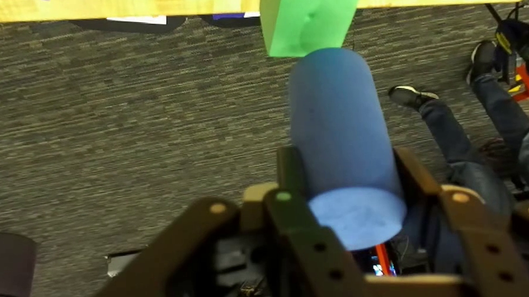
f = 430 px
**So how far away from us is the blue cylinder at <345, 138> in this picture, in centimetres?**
The distance between the lens and the blue cylinder at <345, 138> is 15.7 centimetres.

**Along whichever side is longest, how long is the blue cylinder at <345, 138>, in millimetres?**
The longest visible dimension of the blue cylinder at <345, 138> is 86 millimetres.

